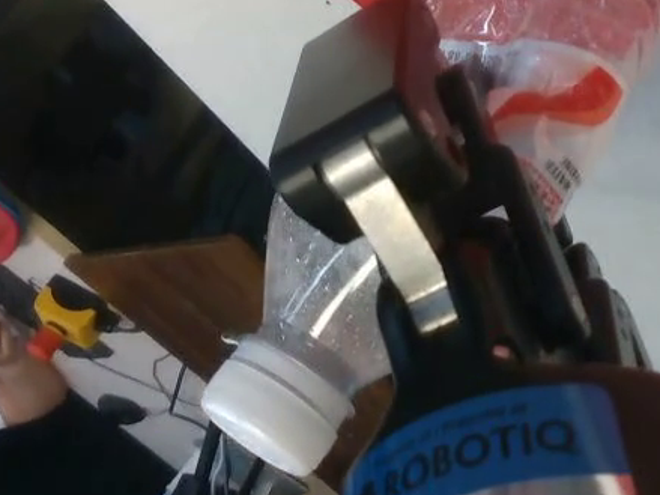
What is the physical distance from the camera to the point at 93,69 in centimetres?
163.7

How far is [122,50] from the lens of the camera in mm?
1668

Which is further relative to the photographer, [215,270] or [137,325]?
[137,325]

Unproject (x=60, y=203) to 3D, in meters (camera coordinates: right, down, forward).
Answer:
(-0.462, -0.075, 1.603)

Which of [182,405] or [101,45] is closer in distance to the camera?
[182,405]

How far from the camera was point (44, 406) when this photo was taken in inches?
71.33

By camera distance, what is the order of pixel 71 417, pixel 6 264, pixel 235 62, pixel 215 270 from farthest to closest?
1. pixel 71 417
2. pixel 6 264
3. pixel 215 270
4. pixel 235 62

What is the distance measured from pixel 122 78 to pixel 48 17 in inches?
6.17

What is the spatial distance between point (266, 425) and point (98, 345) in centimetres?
125.2

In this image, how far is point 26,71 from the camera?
5.225 ft

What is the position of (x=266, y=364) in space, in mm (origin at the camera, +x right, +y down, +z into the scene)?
(-20, 38, 297)

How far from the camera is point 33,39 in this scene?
1603 mm

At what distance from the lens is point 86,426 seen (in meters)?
2.08

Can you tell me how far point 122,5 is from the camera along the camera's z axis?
56.4 centimetres

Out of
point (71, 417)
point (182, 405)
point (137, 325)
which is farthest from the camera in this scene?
point (71, 417)

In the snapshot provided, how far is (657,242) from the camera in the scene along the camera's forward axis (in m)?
0.48

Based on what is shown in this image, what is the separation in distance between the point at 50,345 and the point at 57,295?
7.0 cm

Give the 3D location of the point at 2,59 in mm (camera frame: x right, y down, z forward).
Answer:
(-552, -318, 1581)

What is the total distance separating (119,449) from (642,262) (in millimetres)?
1791

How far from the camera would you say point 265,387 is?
29.5 centimetres

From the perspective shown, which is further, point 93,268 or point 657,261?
point 93,268

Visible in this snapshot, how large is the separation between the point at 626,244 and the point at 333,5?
0.673 feet

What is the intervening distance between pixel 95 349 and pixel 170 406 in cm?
16.5
